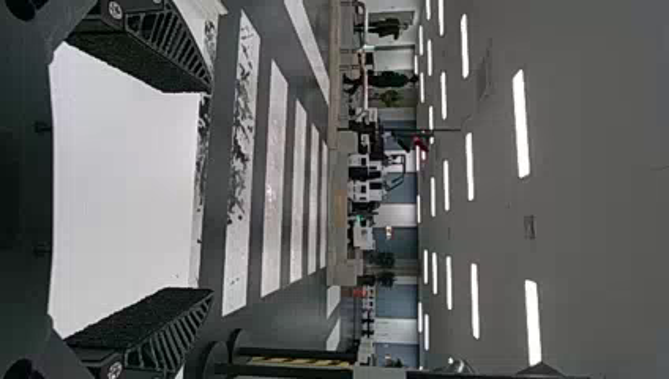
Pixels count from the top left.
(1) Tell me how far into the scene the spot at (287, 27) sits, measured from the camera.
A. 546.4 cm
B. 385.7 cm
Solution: B
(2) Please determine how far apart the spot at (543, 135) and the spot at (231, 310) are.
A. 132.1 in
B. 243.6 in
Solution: A
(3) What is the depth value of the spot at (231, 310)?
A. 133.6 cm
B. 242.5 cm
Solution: B
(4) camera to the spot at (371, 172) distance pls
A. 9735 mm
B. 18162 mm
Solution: A
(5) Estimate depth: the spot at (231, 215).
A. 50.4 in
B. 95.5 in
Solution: B
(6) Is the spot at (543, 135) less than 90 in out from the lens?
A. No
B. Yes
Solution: A
